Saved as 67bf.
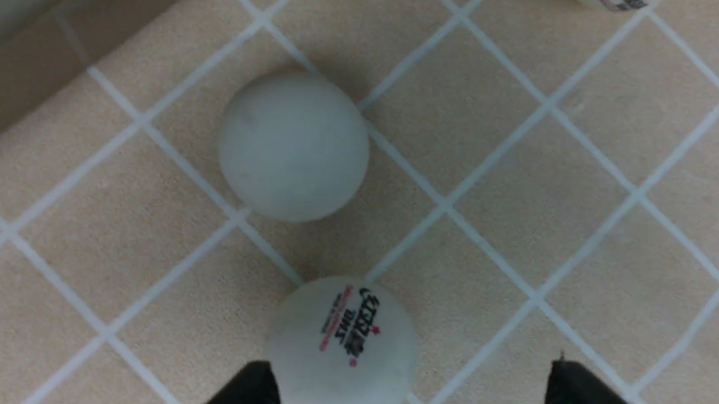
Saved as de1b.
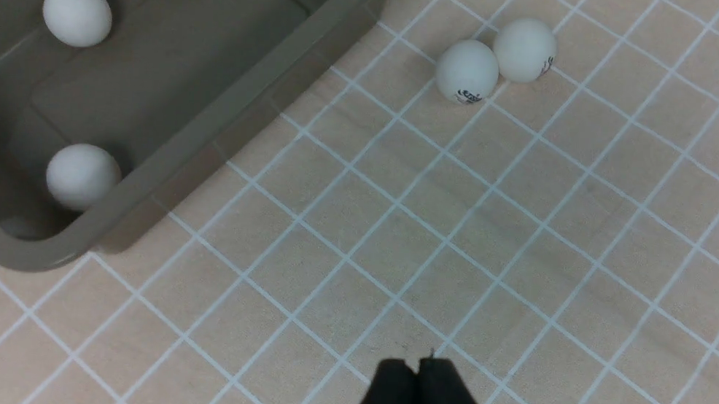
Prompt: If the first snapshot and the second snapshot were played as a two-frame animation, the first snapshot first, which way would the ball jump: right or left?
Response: right

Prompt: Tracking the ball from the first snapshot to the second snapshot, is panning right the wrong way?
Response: no

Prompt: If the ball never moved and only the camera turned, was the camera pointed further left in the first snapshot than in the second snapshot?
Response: no

